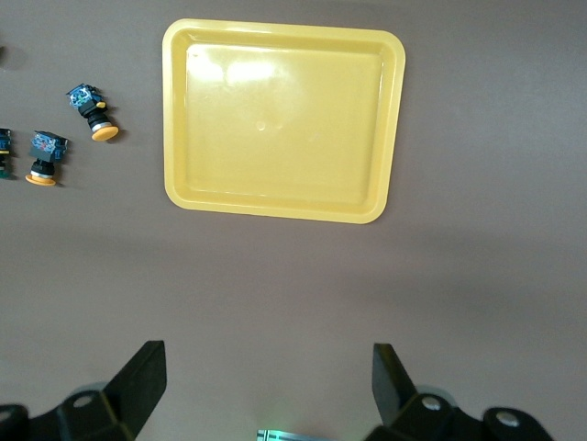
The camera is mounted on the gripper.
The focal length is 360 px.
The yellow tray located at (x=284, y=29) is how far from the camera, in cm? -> Roughly 47.5 cm
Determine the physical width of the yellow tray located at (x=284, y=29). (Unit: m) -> Roughly 0.335 m
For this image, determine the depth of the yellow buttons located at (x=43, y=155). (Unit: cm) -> Roughly 53.6 cm
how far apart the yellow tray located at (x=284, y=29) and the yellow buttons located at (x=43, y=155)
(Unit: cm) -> Roughly 40.7 cm
